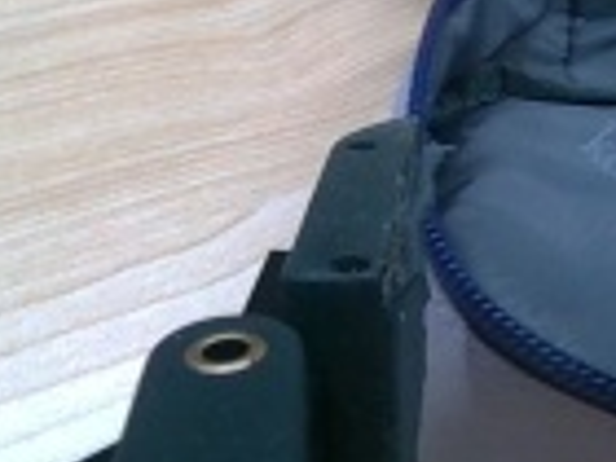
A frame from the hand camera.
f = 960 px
Operator: Please tell me the depth of the surface at (160, 415) as seen from the camera. (in cm) Use a full sentence.
Robot: In camera coordinates, the surface at (160, 415) has a depth of 7 cm.
Operator: Can you see whether the surface at (50, 345) or the surface at (6, 19) is farther from the camera? Use a full sentence.
Robot: Of the surface at (50, 345) and the surface at (6, 19), the more remote from the camera is the surface at (6, 19).
Operator: From the camera, how far is the surface at (385, 68)? (in cm) Use a full sentence.
Robot: The surface at (385, 68) sits 22 cm from the camera.
Operator: I'm trying to figure out if the surface at (235, 244) or the surface at (204, 37) is closer to the camera. Which? Use a full sentence.
Robot: Between the surface at (235, 244) and the surface at (204, 37), the one that comes first in depth is the surface at (235, 244).
